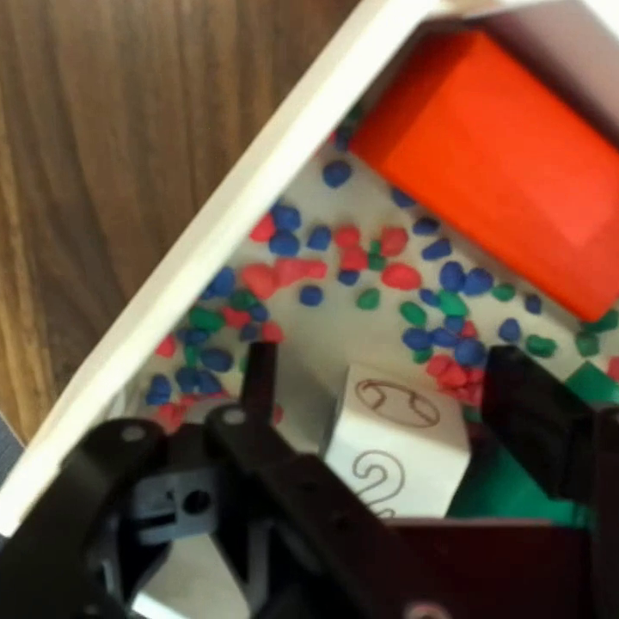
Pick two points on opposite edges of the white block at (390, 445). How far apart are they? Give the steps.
Actual size: about 3.5 cm
Edges: (334, 426), (465, 471)
Apparent size = sqrt((465 - 334)^2 + (471 - 426)^2) = 139 px
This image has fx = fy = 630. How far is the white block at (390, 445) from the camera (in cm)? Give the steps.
Depth = focal length * actual size / apparent size = 630 * 3.5 / 139 = 15.9 cm
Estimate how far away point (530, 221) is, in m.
0.138
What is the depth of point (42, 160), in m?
0.153
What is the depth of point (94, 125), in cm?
15.0
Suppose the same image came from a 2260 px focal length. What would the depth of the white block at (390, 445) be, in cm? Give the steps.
Depth = focal length * actual size / apparent size = 2260 * 3.5 / 139 = 56.9 cm
